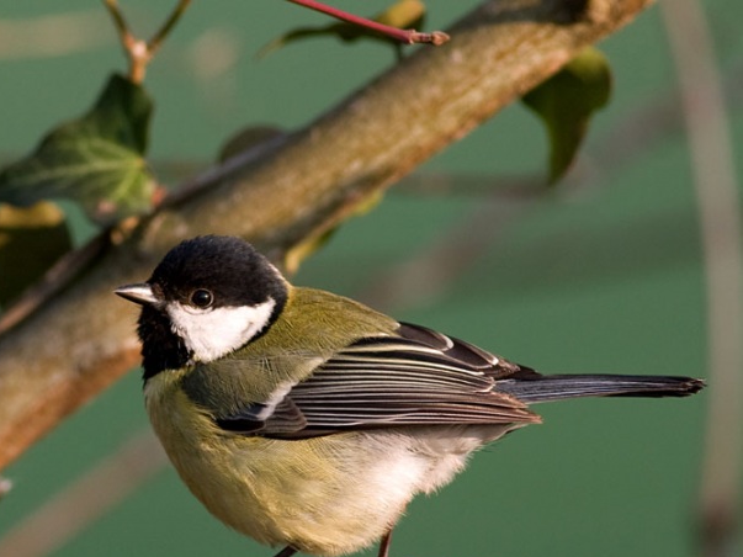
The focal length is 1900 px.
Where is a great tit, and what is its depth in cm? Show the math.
Location: (318, 403)
Opposite edges: (146, 369), (698, 388)
Span in pixels = √((698 − 146)² + (388 − 369)²) = 552 px
Actual span ≈ 12.5 cm
Distance from the camera = focal length × actual span ÷ span in pixels = 1900 × 12.5 ÷ 552 = 43.0 cm
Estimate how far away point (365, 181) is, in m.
0.409
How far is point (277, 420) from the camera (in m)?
0.427
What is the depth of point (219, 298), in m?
0.455
